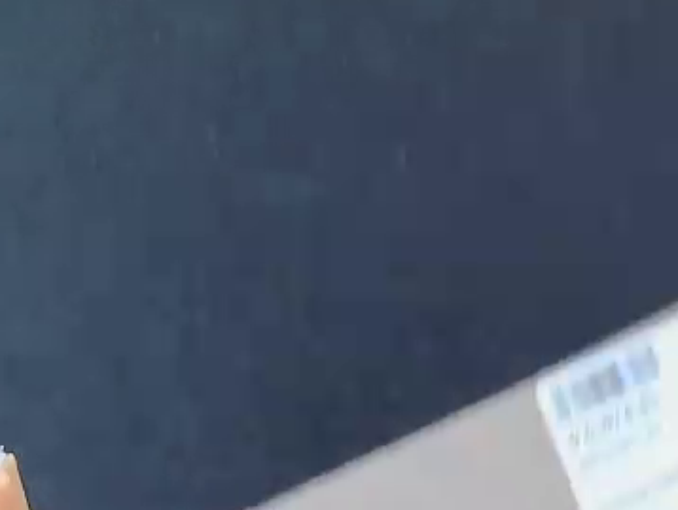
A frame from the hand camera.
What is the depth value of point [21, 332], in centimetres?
33.6 cm from the camera.

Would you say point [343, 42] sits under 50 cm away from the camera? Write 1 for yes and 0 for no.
1

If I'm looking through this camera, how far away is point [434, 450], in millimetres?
210 mm, roughly.

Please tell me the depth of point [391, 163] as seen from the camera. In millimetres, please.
It's about 359 mm away.

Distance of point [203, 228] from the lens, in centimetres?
The camera is 35.0 cm from point [203, 228].

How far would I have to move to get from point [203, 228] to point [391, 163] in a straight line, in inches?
Best guess: 2.7 in.

